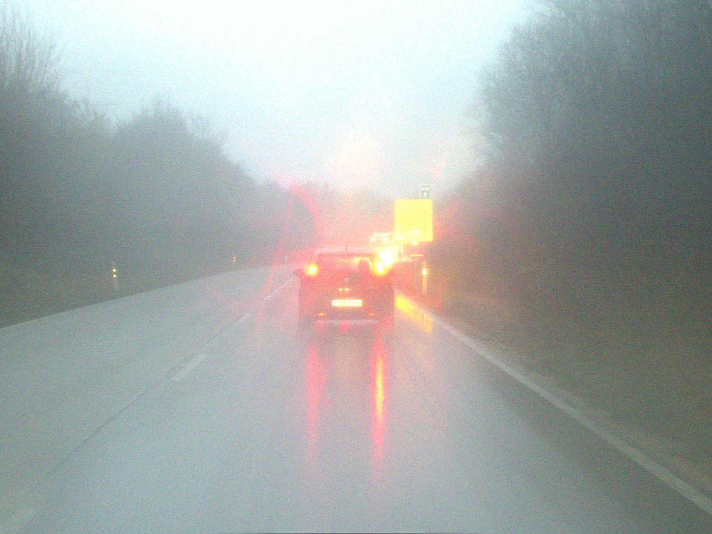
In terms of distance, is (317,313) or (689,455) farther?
(317,313)

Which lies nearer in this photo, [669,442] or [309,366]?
[669,442]

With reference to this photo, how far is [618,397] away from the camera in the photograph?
1536cm

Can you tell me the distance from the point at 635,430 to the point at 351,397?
12.8 metres

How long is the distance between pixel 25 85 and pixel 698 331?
31.9 meters

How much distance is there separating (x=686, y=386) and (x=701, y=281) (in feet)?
56.3

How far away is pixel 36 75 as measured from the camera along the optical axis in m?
54.7

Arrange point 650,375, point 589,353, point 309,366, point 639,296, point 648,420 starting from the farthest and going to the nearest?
point 639,296, point 309,366, point 589,353, point 650,375, point 648,420

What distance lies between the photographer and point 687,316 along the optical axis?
102 feet

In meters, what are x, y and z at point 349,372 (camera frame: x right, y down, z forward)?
(-0.10, 1.73, 25.22)

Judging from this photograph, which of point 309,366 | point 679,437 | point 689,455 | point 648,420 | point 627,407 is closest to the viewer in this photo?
point 689,455

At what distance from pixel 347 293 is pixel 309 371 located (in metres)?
1.43

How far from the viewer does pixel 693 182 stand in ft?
140

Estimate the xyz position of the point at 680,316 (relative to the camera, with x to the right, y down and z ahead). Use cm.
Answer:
(673, 102, 3171)

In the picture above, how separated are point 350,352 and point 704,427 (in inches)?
514

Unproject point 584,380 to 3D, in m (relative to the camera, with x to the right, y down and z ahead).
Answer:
(2.54, 1.25, 16.96)

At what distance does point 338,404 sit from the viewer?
25170 millimetres

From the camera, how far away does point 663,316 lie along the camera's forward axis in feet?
112

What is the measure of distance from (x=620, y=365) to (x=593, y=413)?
5121 mm

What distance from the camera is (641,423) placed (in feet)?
42.9

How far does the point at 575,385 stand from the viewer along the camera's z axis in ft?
53.0

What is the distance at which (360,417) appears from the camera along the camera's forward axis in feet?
82.4

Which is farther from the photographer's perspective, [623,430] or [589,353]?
[589,353]
